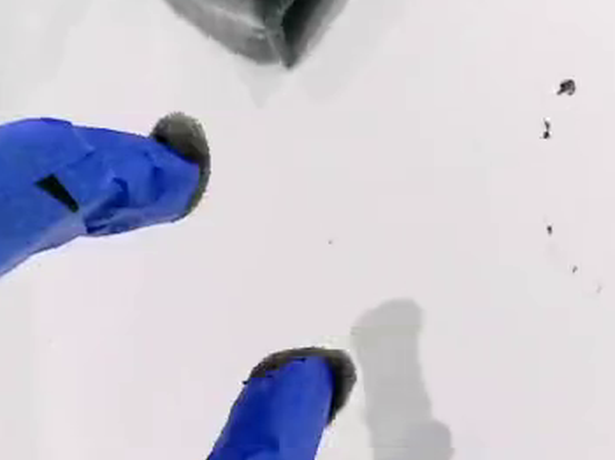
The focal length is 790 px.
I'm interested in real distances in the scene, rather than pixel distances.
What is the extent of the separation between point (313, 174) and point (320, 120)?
1.4 centimetres

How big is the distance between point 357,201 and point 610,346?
6.9 centimetres

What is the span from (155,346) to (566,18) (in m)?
0.134

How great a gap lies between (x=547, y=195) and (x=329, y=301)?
5.5 cm

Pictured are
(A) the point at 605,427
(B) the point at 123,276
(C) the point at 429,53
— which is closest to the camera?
(A) the point at 605,427

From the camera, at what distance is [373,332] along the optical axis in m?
0.158

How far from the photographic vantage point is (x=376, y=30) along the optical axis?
186mm

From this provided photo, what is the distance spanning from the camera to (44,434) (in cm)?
25.1

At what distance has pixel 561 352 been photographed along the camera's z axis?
0.125m

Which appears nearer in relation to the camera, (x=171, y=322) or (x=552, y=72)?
(x=552, y=72)

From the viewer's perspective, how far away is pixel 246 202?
204mm

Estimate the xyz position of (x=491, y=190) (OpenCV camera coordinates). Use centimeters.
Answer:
(3.4, -0.7, 14.6)

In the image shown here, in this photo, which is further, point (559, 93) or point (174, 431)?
point (174, 431)

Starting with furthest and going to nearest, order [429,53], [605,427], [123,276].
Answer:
[123,276], [429,53], [605,427]

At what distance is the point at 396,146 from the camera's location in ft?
0.553

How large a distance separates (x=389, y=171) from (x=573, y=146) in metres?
0.043

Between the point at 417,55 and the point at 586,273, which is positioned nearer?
the point at 586,273

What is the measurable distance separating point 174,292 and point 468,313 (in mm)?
101

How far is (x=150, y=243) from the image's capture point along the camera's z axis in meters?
0.237

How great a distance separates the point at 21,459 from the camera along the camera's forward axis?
0.259 meters

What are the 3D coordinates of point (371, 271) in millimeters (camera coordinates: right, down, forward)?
(13, 9, 163)

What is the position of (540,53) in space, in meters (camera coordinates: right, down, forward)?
(0.044, -0.033, 0.148)

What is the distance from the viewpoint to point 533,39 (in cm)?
15.1
